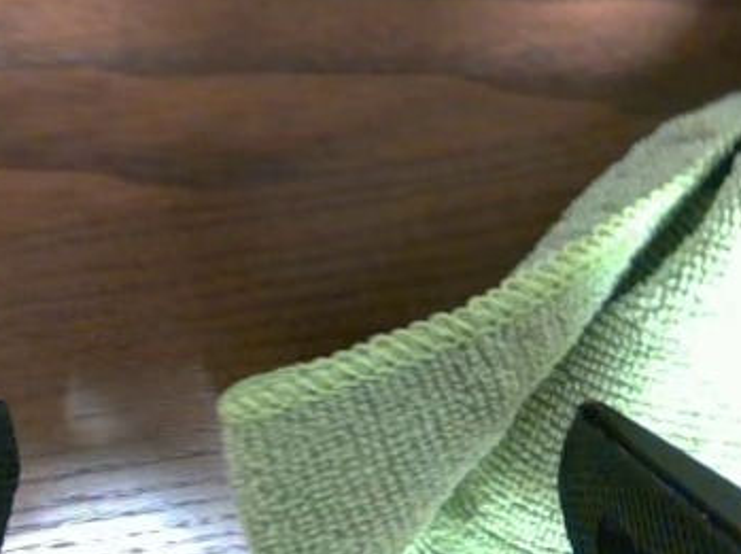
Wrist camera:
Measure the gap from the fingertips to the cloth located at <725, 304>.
~7.2 cm

